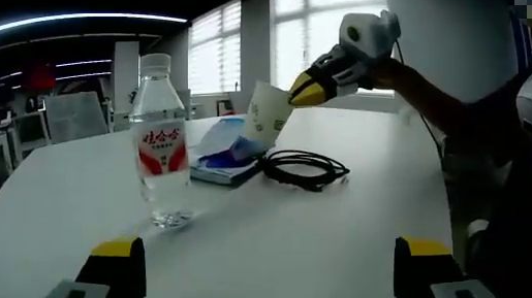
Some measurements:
| true width of the paper cup | 54 mm |
| longest extent of the paper cup | 79 mm |
| nearest pick (the bottle, the paper cup) | the bottle |
| the paper cup @ 269,113 → the bottle @ 158,109 length | 160 mm |
